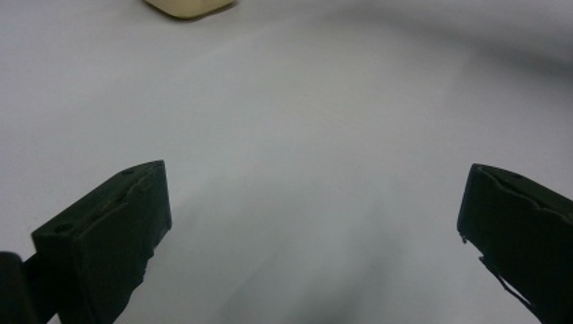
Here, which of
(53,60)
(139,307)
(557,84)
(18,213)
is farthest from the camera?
(557,84)

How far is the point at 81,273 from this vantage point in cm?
5.6

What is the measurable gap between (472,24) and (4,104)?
0.416 m

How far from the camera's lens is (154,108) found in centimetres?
19.4

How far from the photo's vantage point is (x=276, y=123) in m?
0.195

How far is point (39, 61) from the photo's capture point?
8.45 inches

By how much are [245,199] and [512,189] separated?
117 mm

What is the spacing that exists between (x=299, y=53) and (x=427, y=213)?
16.5 cm

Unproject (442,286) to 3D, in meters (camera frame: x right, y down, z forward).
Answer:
(0.074, 0.059, 0.138)

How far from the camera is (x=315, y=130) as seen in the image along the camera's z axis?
19.5cm

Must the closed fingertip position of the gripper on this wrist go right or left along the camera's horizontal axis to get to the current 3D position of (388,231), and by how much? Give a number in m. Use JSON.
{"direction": "right", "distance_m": 0.044}

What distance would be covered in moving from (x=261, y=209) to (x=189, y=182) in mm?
43

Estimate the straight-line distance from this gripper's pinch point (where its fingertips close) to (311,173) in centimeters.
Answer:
5.9

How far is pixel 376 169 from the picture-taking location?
17.9 cm

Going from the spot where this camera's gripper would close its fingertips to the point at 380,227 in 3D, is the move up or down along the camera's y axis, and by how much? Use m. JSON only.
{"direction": "down", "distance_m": 0.027}

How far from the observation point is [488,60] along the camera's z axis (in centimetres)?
27.1

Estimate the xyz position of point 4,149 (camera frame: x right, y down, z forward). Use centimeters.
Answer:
(-15.9, -0.7, 16.4)

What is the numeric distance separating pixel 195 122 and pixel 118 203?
128 mm

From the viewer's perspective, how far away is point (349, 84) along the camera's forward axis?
0.228 metres

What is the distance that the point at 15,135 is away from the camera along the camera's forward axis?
0.560 feet

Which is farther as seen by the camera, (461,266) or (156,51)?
(156,51)

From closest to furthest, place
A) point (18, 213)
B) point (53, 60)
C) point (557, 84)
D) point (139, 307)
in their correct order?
point (139, 307) → point (18, 213) → point (53, 60) → point (557, 84)

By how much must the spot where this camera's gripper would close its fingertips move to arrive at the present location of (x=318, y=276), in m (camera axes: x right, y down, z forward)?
(0.005, 0.046, 0.023)

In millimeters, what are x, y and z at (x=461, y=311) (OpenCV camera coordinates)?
(79, 67, 132)

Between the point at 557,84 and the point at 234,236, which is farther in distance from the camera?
the point at 557,84

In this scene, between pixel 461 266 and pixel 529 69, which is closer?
pixel 461 266

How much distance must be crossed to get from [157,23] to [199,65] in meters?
0.076
